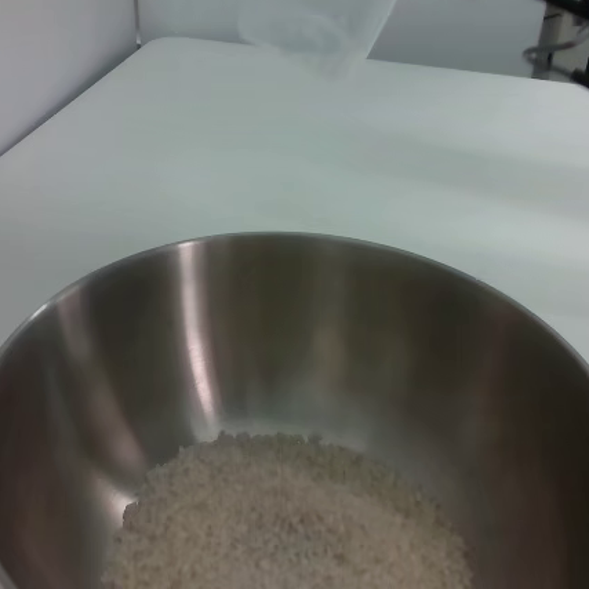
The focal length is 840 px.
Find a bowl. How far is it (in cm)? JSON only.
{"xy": [225, 327], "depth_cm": 39.7}
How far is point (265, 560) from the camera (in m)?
0.339
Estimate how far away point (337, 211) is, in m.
0.563
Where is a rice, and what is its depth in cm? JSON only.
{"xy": [287, 513], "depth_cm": 35.8}
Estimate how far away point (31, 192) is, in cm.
59.2
